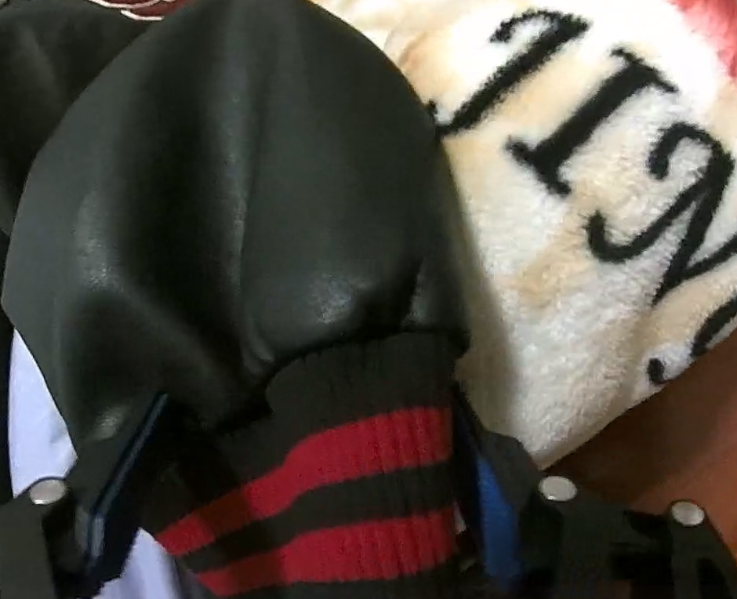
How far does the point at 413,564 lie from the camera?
0.07 m

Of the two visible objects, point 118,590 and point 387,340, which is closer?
point 387,340

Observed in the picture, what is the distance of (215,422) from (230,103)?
6.4cm

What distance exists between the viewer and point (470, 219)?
96 millimetres

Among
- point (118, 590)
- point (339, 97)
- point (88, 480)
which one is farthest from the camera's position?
point (118, 590)

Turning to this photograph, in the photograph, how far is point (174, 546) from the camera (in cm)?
9.3

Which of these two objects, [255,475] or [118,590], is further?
[118,590]

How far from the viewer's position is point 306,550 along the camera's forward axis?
7.4 centimetres

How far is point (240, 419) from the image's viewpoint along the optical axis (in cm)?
8.5

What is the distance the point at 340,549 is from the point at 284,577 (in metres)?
0.02

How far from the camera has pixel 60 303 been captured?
8.0cm

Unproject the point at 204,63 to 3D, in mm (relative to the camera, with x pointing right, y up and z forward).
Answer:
(-34, 51, 90)

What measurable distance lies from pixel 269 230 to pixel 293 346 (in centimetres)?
2.1

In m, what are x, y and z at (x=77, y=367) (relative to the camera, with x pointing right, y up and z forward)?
(-0.057, -0.014, 0.082)

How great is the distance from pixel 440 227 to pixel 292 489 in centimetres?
5.3

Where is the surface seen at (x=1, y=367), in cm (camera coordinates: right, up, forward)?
(-14.4, -2.9, 14.7)

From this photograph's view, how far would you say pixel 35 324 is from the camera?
0.295 feet

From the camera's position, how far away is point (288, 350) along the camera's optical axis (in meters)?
0.08

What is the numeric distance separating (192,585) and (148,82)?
13.7 cm

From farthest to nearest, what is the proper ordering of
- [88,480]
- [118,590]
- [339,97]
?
[118,590] > [339,97] > [88,480]

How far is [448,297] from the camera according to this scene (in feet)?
0.27
